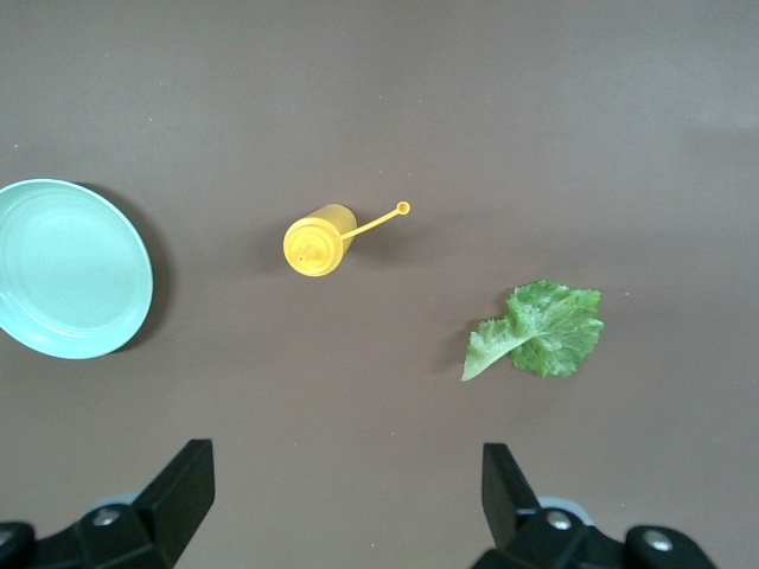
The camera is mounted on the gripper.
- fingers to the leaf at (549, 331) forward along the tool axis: 33.3 cm
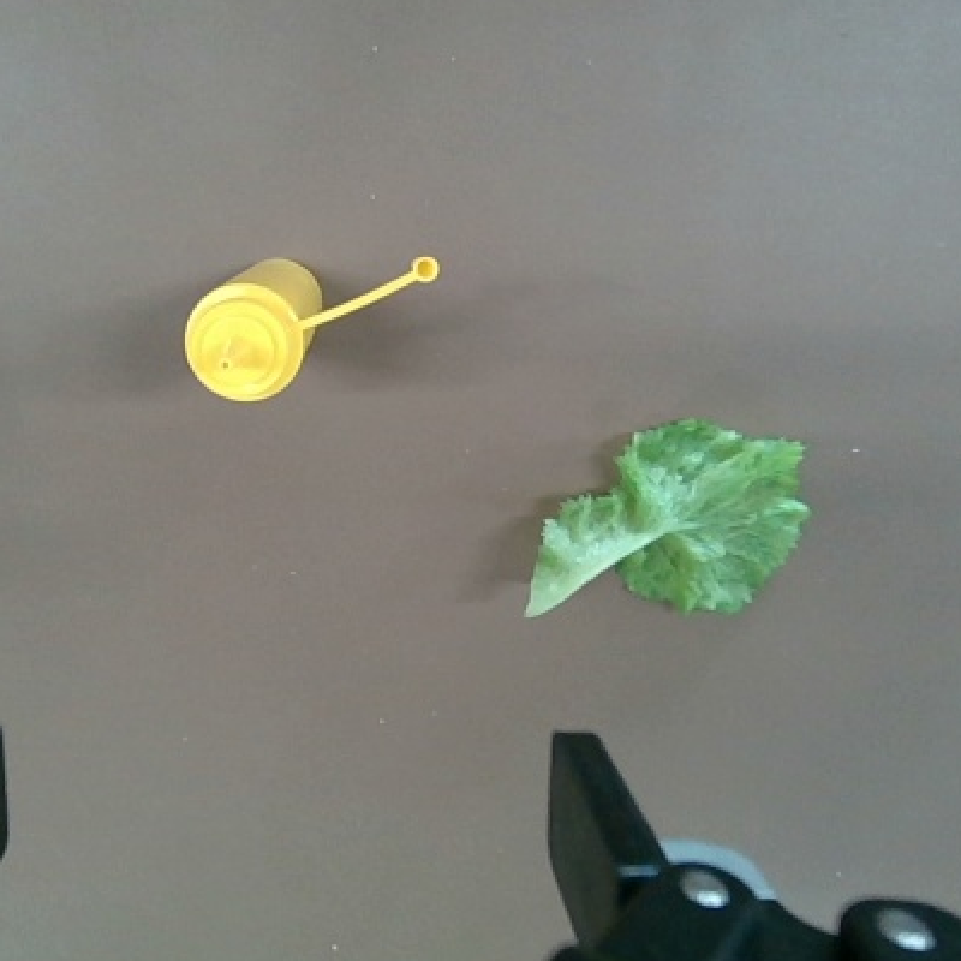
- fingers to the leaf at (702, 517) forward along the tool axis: 34.1 cm
